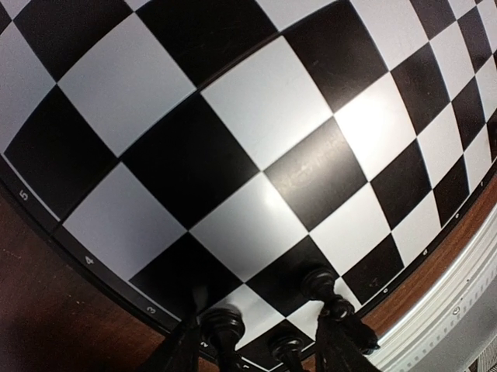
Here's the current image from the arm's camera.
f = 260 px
the black pawn near column 223, row 328 left or right of hand: left
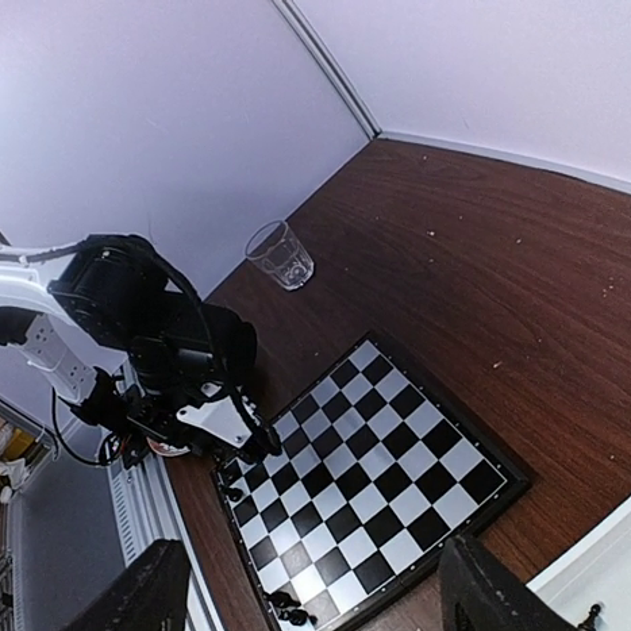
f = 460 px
the black pawn near column 592, row 614 left or right of hand: right
